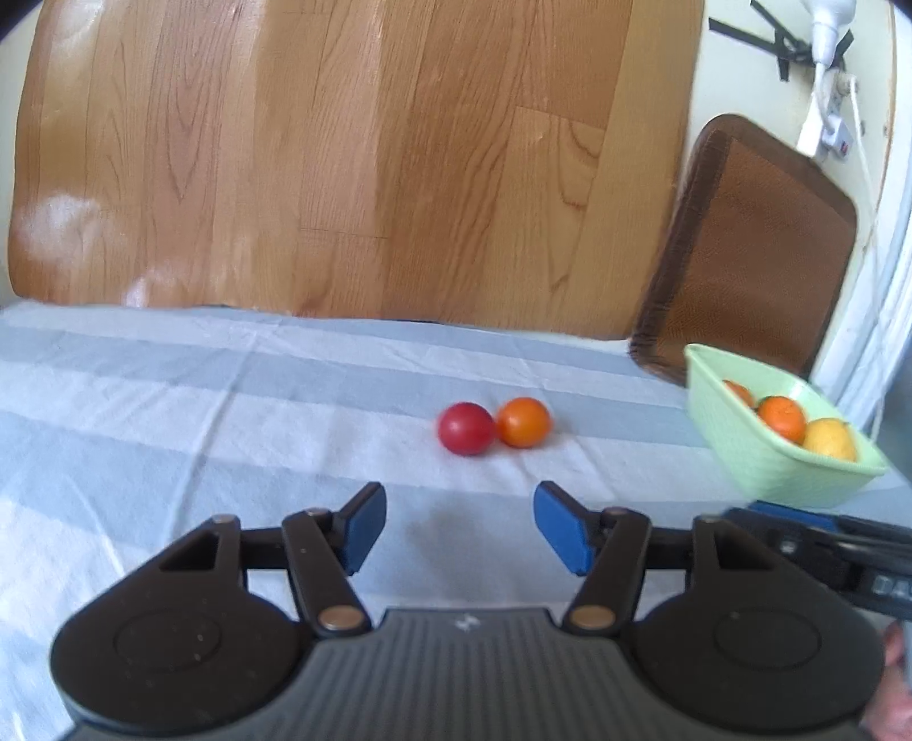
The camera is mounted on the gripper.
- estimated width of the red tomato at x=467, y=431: 3 centimeters
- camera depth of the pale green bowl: 22 centimeters
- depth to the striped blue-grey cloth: 18 centimeters
